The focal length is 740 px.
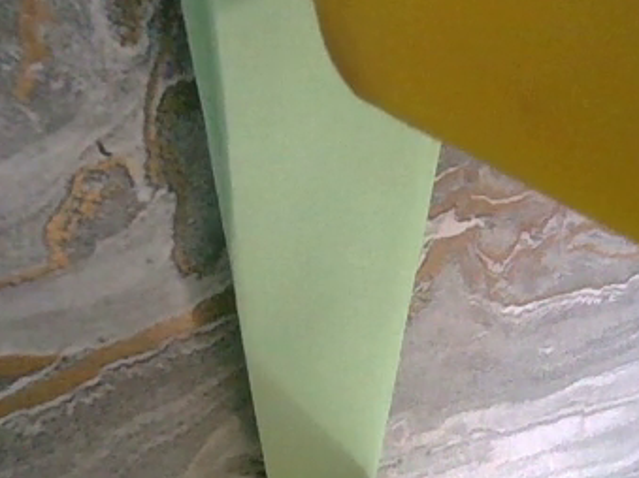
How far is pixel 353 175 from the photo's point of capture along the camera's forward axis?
78mm

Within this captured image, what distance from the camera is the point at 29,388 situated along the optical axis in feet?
0.21

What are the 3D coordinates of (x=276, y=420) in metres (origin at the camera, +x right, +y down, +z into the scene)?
(-0.005, 0.020, 0.080)

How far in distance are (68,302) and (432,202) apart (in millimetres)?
46

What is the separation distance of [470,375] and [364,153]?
4.1 cm

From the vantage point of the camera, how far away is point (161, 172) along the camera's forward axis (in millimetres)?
70

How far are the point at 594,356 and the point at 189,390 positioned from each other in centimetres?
7.7

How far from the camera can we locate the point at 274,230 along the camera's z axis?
0.245ft

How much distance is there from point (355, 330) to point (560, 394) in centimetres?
5.3

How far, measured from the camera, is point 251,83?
70mm

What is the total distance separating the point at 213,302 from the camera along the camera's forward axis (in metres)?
0.07

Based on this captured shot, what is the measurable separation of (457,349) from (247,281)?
0.04 metres

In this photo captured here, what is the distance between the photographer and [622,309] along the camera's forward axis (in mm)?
126

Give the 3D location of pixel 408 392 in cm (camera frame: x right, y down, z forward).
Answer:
(1.2, 2.0, 9.5)

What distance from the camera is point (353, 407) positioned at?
85 mm

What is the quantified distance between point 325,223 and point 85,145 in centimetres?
2.5

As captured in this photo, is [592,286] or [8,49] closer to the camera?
[8,49]

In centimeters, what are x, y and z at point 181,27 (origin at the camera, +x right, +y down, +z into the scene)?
(-1.2, -1.9, 6.9)

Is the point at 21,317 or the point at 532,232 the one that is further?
the point at 532,232

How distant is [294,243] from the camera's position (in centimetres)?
7.6

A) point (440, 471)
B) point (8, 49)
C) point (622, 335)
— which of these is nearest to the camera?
point (8, 49)

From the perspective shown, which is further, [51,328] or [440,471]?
[440,471]

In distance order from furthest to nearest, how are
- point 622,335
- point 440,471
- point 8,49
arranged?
point 622,335, point 440,471, point 8,49
